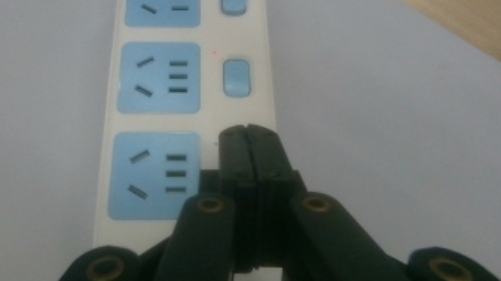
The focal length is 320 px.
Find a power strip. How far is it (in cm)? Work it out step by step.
Pixel: (189, 88)
Endpoints: (109, 94), (273, 110)
Size in the image = sqrt((273 - 109)^2 + (110 - 94)^2) = 165 px
True size ≈ 7.0 cm
Distance = focal length * true size / size in the image = 320 * 7.0 / 165 = 13.6 cm
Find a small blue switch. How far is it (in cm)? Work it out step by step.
Pixel: (235, 67)
Endpoints: (225, 79), (249, 77)
Size in the image = sqrt((249 - 225)^2 + (79 - 77)^2) = 24 px
True size ≈ 1.1 cm
Distance = focal length * true size / size in the image = 320 * 1.1 / 24 = 14.7 cm
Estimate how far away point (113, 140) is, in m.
0.129
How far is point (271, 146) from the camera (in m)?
0.092
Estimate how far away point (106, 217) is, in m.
0.120
